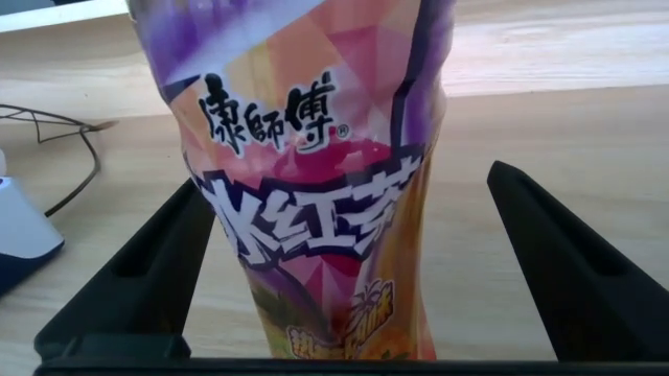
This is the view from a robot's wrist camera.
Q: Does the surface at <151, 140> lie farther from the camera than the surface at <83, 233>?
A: Yes.
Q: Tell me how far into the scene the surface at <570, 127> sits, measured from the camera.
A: Approx. 0.318 m.
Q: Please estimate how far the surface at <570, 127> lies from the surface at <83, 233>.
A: Approx. 0.448 m.
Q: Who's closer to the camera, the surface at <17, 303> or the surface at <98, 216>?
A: The surface at <17, 303>.
